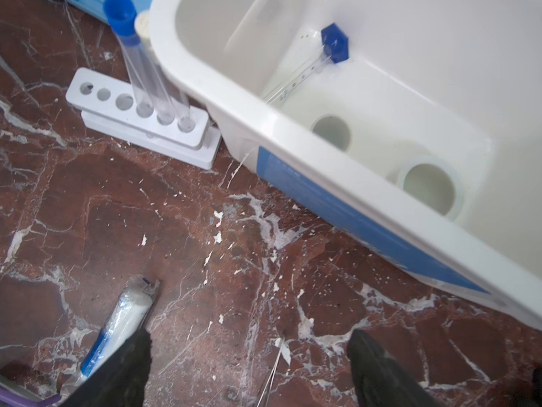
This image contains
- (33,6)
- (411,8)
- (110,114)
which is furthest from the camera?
(33,6)

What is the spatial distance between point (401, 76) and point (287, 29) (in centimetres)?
14.9

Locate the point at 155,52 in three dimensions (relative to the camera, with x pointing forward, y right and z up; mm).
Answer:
(106, -54, 66)

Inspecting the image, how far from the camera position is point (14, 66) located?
26.2 cm

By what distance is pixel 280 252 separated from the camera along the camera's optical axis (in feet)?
0.903

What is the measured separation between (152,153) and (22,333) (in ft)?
0.746

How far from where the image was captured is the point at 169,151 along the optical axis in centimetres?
26.5

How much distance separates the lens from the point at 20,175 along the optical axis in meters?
0.248

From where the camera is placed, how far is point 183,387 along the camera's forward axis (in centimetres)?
24.6

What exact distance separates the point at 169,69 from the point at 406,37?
0.886 feet

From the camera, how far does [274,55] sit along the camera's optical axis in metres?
0.261

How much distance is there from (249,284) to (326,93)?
0.232 m

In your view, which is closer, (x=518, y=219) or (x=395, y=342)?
(x=518, y=219)

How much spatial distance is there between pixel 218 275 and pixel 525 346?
349 mm

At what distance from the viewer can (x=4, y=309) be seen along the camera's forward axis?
231mm

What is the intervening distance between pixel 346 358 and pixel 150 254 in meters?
0.241

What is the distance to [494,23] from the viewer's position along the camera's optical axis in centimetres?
22.9

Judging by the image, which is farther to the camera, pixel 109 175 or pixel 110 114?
pixel 109 175

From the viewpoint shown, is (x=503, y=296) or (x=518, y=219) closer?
(x=503, y=296)

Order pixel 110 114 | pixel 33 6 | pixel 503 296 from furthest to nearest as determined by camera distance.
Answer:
1. pixel 33 6
2. pixel 110 114
3. pixel 503 296

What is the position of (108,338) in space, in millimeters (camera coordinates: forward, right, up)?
(214, -155, -120)

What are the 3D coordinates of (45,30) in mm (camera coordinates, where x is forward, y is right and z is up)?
(271, -281, 202)

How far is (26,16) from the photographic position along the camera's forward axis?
270 mm
